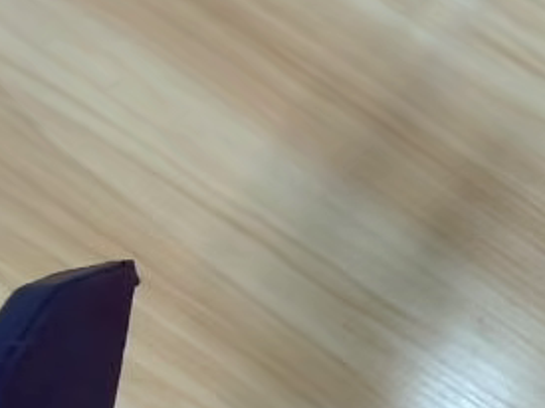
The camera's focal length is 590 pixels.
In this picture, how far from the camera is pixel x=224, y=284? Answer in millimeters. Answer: Its depth is about 304 mm.
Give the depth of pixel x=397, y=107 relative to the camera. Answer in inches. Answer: Its depth is about 12.0 in.
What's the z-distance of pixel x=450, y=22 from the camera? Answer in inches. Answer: Looks like 12.1 in.
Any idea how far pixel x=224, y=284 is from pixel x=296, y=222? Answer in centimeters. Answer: I get 4.8 cm.
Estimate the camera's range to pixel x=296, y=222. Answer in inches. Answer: 11.9 in from the camera.
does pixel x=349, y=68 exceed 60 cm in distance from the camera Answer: No
